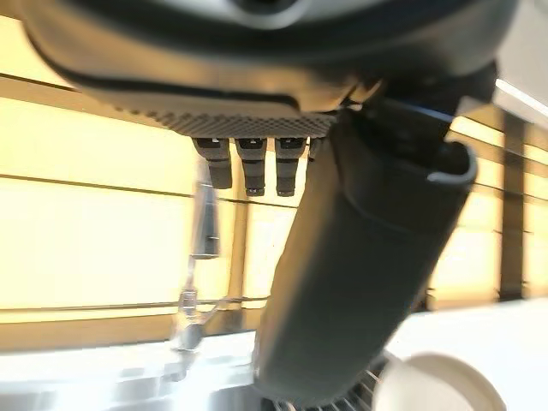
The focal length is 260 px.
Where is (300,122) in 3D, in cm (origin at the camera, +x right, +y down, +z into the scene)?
(0.4, -2.5, 6.9)

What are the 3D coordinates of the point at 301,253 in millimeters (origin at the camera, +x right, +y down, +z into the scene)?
(5, 9, 70)

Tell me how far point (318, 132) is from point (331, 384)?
0.288ft

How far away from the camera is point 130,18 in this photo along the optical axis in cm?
3.9

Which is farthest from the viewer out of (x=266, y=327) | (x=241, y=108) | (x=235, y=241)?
(x=235, y=241)

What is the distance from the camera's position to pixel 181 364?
1.438 ft

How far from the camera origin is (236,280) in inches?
25.35

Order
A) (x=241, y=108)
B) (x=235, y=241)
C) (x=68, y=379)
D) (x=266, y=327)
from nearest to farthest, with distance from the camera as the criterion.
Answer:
(x=241, y=108), (x=266, y=327), (x=68, y=379), (x=235, y=241)

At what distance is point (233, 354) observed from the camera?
0.478 meters

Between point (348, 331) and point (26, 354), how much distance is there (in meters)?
0.539

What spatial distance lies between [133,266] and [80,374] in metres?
0.221

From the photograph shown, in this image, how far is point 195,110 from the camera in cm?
6.3

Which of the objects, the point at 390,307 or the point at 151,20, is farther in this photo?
the point at 390,307

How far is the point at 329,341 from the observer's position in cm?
8.4

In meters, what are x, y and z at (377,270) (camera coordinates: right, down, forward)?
(0.022, 0.012, 0.061)

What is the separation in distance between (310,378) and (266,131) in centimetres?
8.7

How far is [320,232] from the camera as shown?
61 millimetres

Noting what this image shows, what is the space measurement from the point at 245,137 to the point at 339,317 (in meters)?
0.062

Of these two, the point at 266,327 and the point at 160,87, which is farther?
the point at 266,327

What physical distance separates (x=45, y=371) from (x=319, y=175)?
532 millimetres

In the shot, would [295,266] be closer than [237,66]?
No

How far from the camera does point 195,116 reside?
67 mm

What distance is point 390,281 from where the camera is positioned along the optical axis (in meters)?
0.062
